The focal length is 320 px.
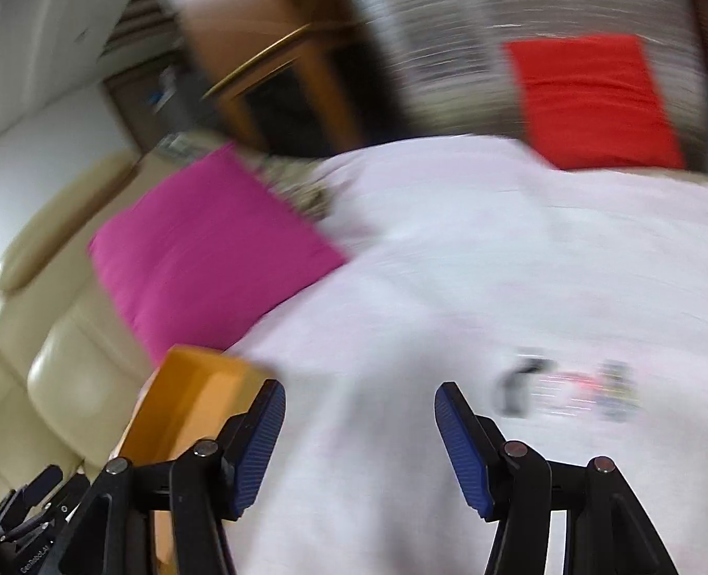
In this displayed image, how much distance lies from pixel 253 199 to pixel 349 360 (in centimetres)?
34.4

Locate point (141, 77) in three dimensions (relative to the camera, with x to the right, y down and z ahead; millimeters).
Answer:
(-2863, -2897, 2928)

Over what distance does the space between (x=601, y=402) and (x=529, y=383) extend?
7.0 centimetres

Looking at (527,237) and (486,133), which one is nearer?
(527,237)

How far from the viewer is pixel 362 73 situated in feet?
2.694

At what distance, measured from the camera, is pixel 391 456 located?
0.243 meters

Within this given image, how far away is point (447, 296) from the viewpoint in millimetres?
361

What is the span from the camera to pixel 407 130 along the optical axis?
0.962 metres

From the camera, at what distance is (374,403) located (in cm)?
29.3

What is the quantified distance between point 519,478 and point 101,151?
445.1 cm

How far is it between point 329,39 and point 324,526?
102.8 cm

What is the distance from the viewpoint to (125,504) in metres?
0.046

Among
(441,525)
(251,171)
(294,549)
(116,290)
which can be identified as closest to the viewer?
(441,525)

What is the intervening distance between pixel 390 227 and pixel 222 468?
536 mm

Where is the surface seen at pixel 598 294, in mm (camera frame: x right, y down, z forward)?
(253, 4, 262)

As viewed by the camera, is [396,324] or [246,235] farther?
[246,235]

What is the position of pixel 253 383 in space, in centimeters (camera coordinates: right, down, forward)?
(-11.2, 10.6, 33.4)

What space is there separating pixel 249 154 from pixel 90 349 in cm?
66.2

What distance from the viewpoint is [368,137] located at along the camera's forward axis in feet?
2.877

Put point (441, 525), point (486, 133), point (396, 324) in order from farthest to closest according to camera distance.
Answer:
point (486, 133), point (396, 324), point (441, 525)

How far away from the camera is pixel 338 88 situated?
2.501 feet

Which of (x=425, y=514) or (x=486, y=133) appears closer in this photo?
(x=425, y=514)

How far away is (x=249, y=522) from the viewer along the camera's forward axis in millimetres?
236
